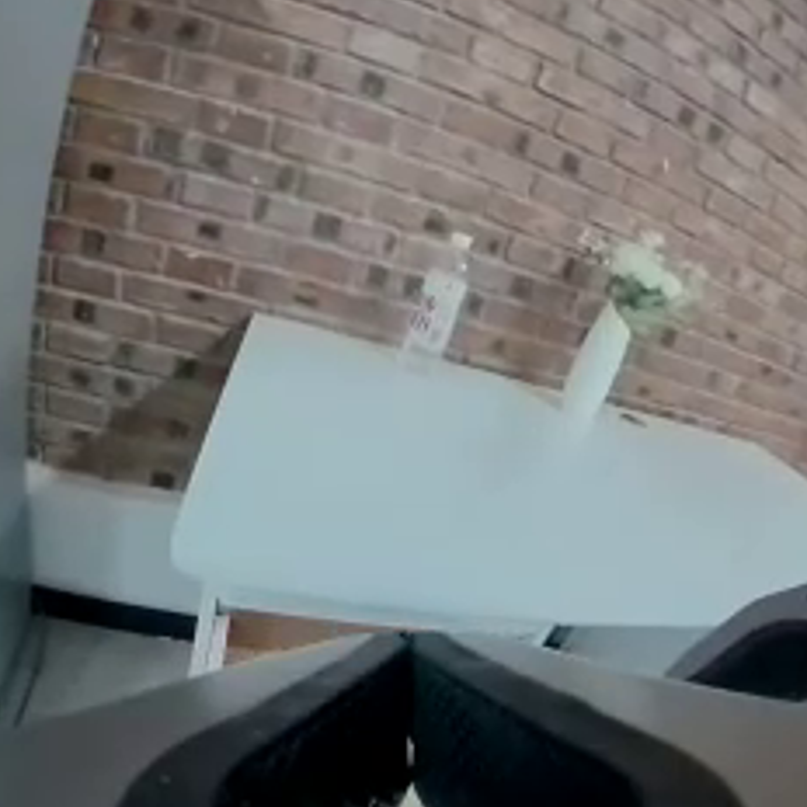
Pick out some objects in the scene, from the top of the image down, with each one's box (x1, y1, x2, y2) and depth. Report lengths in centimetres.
clear plastic bottle: [400, 233, 473, 358], 75.9 cm
white vase with flowers: [560, 233, 699, 428], 75.7 cm

